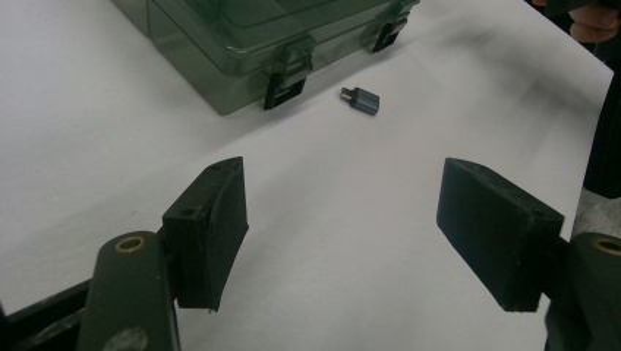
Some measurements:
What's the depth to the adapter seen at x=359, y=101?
Around 20.8 cm.
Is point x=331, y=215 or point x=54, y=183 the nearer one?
It looks like point x=54, y=183 is nearer.
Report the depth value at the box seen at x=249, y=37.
Somewhere near 14.3 cm.
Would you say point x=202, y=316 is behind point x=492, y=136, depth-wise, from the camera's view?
no
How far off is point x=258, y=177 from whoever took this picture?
Looks like 16.2 cm.
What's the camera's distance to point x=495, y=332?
Maybe 16.7 cm.
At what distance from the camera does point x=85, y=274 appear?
The camera is 11.6 cm from point x=85, y=274.
